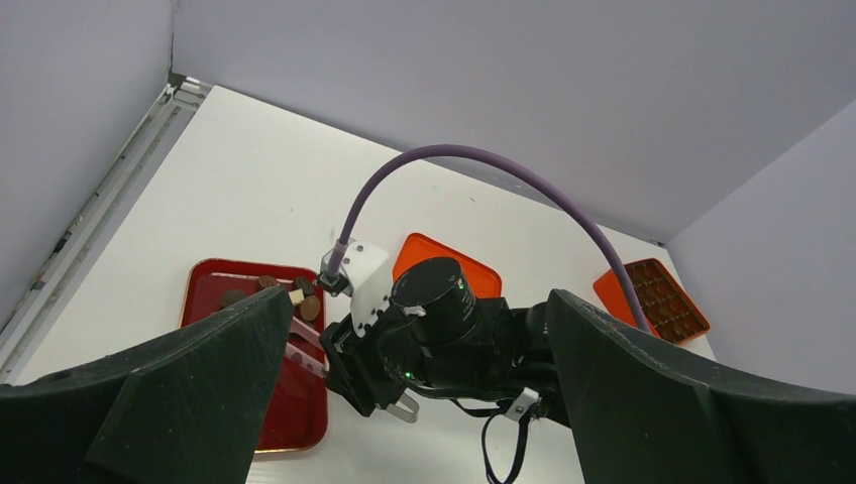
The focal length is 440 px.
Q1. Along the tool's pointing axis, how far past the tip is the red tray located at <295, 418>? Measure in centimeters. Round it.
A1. 8 centimeters.

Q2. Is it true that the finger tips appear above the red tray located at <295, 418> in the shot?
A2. Yes.

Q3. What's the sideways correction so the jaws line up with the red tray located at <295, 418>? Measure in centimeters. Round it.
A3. Left by 16 centimeters.

